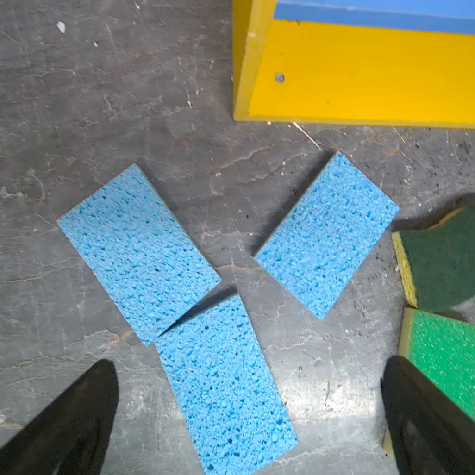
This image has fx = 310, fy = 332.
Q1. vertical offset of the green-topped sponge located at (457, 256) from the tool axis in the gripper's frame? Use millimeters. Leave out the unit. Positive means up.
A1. -75

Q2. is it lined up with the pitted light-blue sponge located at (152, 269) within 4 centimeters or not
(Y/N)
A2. N.

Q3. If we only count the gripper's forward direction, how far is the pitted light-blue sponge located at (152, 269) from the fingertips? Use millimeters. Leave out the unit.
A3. 142

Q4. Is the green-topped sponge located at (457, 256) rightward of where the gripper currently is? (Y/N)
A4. Y.

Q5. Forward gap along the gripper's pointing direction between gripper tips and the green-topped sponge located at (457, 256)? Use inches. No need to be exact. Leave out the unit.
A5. 7

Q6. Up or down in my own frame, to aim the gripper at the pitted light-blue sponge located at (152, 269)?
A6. down

